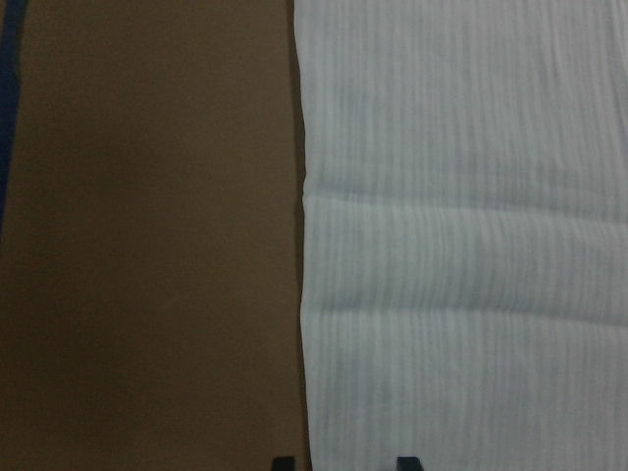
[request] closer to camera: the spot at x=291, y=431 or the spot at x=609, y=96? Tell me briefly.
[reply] Should be the spot at x=291, y=431.
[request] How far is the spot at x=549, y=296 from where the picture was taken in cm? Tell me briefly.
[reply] Approximately 17.6 centimeters.
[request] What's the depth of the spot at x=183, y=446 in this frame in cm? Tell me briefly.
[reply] Depth: 15.6 centimeters.
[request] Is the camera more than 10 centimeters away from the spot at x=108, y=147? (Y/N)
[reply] Y
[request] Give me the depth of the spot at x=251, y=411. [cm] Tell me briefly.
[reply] It's 16.0 centimeters away.
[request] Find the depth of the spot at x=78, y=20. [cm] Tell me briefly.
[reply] It's roughly 17.6 centimeters from the lens.
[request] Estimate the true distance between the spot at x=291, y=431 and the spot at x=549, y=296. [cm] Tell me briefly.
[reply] About 10.9 centimeters apart.
